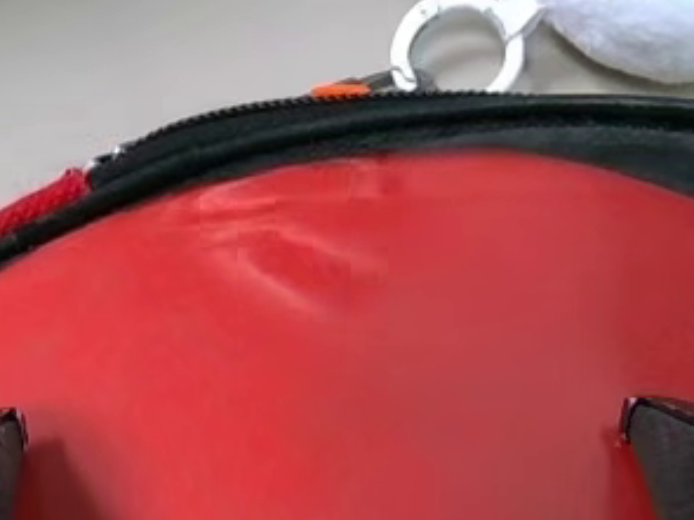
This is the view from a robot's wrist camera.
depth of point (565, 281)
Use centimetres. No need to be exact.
That's 12 centimetres.
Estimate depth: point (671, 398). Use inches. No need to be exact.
That's 4 inches.
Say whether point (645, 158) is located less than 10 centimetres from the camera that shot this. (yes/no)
No.
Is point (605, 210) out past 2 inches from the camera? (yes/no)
Yes.
